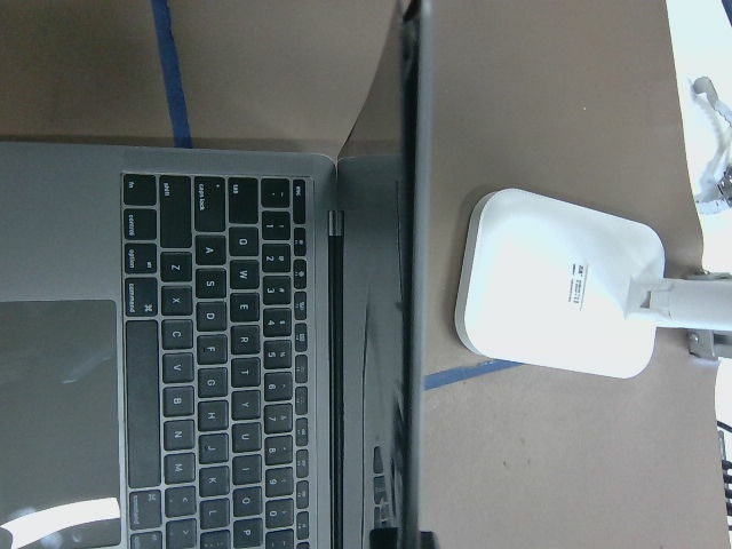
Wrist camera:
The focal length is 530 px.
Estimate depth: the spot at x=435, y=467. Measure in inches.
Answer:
14.7 inches
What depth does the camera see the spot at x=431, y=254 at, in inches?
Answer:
14.6 inches
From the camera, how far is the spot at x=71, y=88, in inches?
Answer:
11.7 inches
